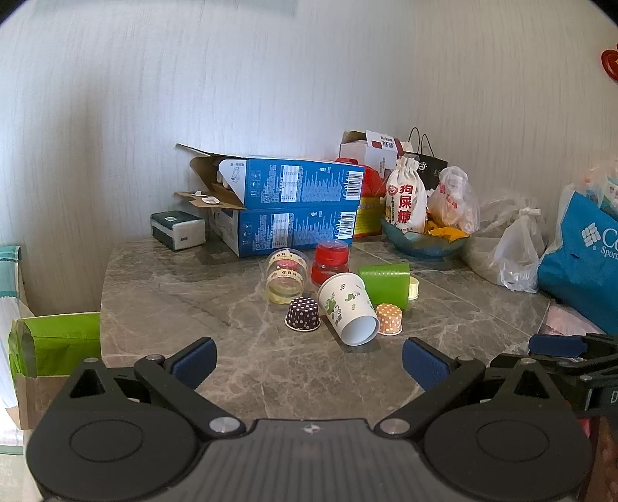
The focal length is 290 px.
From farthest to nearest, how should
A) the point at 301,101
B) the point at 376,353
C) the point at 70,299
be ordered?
the point at 301,101
the point at 70,299
the point at 376,353

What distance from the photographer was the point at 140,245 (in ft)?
2.00

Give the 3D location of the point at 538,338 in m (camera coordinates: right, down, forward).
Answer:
(0.200, 0.055, 0.186)

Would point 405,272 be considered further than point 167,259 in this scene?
No

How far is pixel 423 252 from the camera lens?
64.8cm

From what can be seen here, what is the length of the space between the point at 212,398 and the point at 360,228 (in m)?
0.62

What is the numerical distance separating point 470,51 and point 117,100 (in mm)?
1197

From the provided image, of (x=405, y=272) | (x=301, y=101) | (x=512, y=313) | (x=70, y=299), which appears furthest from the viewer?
(x=301, y=101)

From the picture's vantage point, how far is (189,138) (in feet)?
2.10

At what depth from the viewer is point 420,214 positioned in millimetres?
636

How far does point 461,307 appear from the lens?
0.47 metres

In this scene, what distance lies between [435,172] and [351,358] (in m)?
0.92

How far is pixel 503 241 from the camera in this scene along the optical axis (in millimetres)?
586

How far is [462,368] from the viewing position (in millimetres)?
83

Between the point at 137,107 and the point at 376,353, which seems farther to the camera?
the point at 137,107

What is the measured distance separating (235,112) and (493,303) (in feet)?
2.54

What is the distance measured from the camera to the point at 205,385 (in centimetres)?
27.3

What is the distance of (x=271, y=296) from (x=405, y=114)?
1.03m

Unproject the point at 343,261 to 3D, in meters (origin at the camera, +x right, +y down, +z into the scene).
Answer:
(0.061, -0.023, 0.490)

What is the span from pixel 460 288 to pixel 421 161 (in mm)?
620

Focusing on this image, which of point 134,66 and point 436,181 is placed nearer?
point 134,66

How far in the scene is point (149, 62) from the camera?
0.48 metres

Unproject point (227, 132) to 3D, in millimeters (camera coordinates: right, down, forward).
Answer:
(-215, -384, 691)
